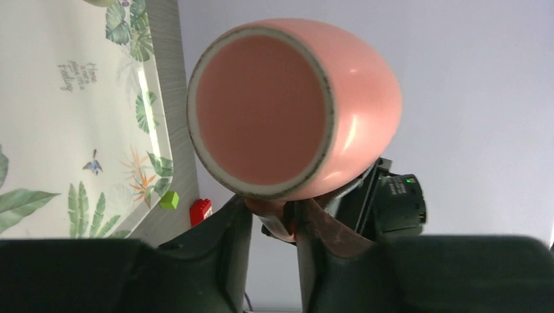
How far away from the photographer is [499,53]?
595mm

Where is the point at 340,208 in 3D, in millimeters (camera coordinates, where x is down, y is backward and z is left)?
(39, -217, -49)

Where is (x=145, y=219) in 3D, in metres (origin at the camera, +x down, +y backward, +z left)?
(0.100, -0.459, 0.215)

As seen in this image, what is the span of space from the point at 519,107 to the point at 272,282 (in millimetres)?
766

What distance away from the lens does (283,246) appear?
0.799 m

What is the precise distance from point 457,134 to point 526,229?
0.332 meters

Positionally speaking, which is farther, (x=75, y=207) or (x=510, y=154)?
(x=510, y=154)

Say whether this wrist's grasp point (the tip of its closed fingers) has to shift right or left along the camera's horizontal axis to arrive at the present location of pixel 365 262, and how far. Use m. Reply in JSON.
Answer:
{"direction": "right", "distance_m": 0.016}

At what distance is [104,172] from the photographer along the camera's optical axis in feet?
1.168

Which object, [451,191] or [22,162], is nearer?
[22,162]

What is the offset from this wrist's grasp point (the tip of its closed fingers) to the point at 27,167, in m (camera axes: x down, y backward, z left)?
(-0.010, -0.105, 0.224)

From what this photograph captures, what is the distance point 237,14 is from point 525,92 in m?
0.655

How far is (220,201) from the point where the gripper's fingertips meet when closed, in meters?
0.616

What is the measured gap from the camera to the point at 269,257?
32.02 inches

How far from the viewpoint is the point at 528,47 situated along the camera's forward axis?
1.928 feet

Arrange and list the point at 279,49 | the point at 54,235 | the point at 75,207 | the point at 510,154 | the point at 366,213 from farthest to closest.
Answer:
the point at 510,154, the point at 75,207, the point at 54,235, the point at 366,213, the point at 279,49

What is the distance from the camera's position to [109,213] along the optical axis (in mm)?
366

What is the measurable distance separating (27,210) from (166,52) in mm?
380

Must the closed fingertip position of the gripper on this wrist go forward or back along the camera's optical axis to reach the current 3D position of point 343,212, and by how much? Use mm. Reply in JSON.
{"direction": "forward", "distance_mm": 67}

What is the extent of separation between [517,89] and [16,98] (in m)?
0.849

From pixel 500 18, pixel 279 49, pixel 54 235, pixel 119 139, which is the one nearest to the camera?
pixel 279 49

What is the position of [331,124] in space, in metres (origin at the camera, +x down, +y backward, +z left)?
(-0.010, -0.079, -0.015)

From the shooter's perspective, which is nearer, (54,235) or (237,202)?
(237,202)

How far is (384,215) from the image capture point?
28.6 centimetres

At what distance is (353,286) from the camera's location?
5.1 centimetres

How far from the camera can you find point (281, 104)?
0.084m

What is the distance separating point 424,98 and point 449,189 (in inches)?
9.51
